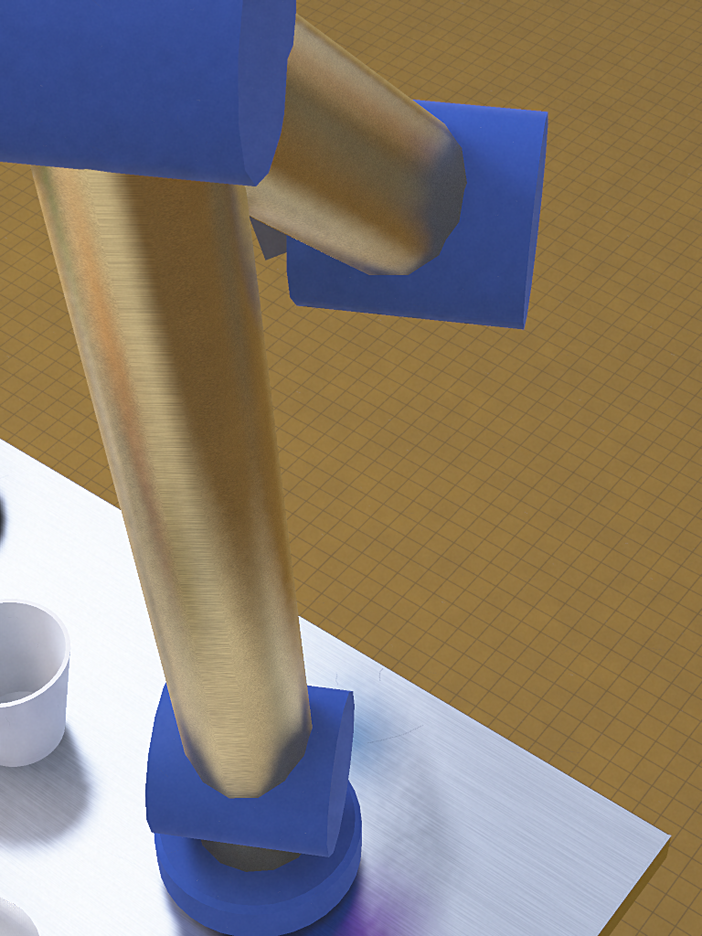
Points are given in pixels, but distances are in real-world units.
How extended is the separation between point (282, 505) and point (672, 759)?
4.784 ft

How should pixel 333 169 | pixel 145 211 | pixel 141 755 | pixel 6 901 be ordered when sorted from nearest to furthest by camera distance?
pixel 145 211, pixel 333 169, pixel 6 901, pixel 141 755

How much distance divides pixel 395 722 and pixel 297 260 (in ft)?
1.629

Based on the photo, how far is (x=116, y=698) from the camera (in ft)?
4.114

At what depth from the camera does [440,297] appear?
824 millimetres

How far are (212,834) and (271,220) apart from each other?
1.556ft

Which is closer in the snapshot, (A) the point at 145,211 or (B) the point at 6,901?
(A) the point at 145,211

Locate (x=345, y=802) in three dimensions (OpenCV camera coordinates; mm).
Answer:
(-4, 205, 1138)

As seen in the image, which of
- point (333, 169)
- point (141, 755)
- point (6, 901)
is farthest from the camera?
point (141, 755)

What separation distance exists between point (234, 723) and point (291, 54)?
0.429m

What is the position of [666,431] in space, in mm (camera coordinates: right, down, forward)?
(442, -51, 2593)

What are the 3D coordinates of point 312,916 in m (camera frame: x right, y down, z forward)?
(-0.024, 0.272, 1.125)

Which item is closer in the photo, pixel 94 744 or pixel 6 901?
pixel 6 901

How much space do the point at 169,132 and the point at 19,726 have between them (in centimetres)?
66.7

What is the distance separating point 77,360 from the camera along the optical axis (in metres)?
2.701

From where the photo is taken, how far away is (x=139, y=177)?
621 millimetres

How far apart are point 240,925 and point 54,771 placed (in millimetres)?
179

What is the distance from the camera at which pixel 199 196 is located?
0.643 meters

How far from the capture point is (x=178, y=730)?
3.484 ft

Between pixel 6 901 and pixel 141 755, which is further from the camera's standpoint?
pixel 141 755

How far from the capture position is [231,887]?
3.653 feet

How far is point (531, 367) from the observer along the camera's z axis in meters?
2.684

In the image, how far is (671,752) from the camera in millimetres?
2220
